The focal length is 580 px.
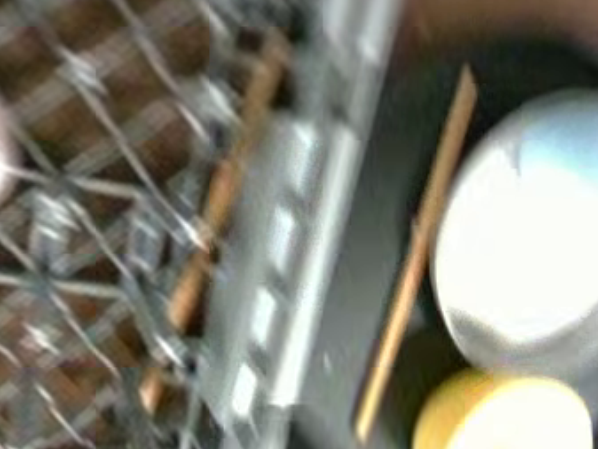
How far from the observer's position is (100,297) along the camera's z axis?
0.30m

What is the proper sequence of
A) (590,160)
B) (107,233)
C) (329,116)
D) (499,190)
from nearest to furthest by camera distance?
(329,116) < (107,233) < (590,160) < (499,190)

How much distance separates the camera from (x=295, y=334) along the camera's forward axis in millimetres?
252

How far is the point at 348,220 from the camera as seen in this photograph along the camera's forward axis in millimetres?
360

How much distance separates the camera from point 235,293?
307 millimetres

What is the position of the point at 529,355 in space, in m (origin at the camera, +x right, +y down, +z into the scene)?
(0.161, 0.094, 0.437)

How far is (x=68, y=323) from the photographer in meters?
0.29

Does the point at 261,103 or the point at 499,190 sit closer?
the point at 261,103

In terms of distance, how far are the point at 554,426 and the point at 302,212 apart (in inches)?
10.82

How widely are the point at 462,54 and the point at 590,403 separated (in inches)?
11.67

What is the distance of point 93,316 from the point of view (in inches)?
11.78

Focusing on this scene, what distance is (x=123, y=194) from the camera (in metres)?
0.29

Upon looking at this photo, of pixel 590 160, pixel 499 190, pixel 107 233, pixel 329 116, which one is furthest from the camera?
pixel 499 190

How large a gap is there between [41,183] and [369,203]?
19.3 centimetres

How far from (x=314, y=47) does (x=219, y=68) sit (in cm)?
5.5

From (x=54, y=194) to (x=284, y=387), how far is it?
148 millimetres

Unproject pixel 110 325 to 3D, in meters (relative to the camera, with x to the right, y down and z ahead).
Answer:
(-0.103, 0.055, 0.304)

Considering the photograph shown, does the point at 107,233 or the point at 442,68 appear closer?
the point at 107,233

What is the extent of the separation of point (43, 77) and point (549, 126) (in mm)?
305

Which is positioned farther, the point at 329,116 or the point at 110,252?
the point at 110,252

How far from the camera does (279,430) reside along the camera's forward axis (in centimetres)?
25.7

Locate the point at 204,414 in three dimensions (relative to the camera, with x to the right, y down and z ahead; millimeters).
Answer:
(-54, 108, 322)

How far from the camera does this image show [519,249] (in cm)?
41.7
